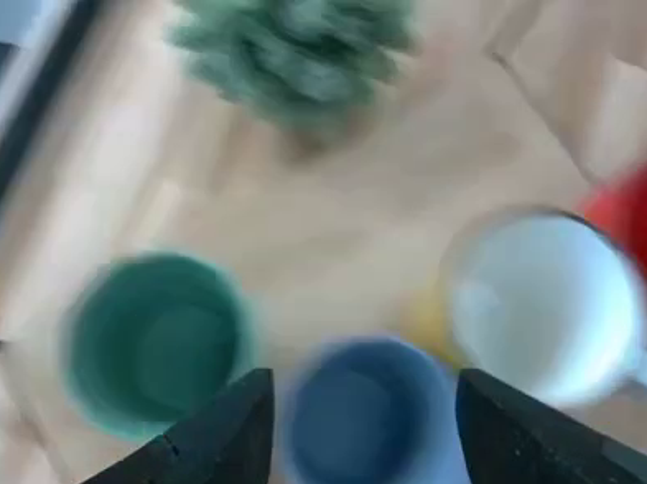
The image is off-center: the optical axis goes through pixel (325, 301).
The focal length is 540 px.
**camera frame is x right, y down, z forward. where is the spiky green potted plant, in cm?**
(-1.8, -14.0, 30.7)

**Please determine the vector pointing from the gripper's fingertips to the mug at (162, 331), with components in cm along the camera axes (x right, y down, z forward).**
(-11.0, 0.0, 21.8)

